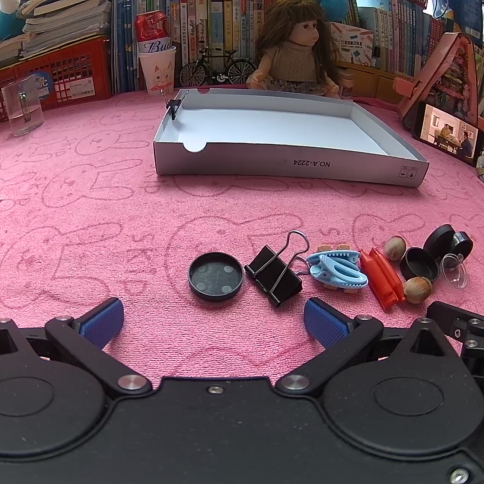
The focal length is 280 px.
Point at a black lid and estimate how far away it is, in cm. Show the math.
Location: (213, 274)
Edges: (188, 276), (242, 276)
Size in pixels = 242 - 188 = 54 px
Real size ≈ 3.4 cm
Distance = focal length × real size / size in pixels = 280 × 3.4 / 54 = 17.6 cm
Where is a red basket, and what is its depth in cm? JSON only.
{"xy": [81, 63], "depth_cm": 47.4}
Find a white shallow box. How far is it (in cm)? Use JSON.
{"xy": [222, 131], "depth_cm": 34.4}
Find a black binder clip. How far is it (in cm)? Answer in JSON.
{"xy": [271, 274], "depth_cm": 16.6}
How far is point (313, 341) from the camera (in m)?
0.144
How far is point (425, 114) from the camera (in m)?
0.379
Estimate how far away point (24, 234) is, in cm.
20.4
